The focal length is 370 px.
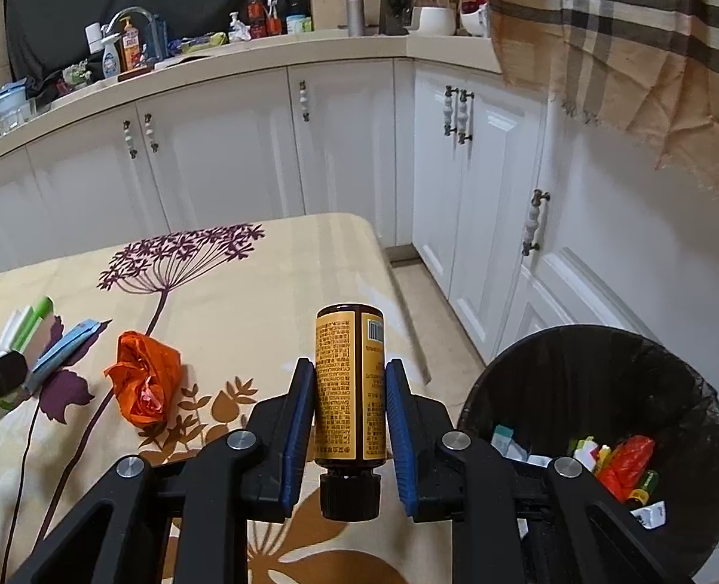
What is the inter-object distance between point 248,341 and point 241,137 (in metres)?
0.888

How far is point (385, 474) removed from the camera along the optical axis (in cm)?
15.7

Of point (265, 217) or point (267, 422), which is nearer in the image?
point (267, 422)

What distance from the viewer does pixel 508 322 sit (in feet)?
2.356

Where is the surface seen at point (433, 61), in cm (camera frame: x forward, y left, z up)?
(76.1, -18.3, 56.2)

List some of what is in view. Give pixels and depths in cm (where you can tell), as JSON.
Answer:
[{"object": "black-lined trash bin", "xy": [589, 367], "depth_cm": 32.0}, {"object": "orange bag", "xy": [147, 379], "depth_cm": 17.2}, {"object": "plaid cloth", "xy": [679, 32]}, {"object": "brown bottle", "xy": [350, 391], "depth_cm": 11.2}]

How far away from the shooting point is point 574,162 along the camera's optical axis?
436 millimetres

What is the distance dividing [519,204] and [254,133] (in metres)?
0.735

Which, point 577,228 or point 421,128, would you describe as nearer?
point 577,228

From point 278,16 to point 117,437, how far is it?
5.309ft

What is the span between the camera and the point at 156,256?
319mm

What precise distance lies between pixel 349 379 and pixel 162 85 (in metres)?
1.016

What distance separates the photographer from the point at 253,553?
127 mm

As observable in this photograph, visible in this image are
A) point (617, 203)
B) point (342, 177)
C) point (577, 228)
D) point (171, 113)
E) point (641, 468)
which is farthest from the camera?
point (342, 177)

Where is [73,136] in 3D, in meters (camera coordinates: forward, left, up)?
(0.775, 0.852, 0.455)

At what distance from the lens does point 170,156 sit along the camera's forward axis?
915 millimetres

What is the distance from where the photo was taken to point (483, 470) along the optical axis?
6.9cm

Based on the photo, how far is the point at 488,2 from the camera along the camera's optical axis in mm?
335
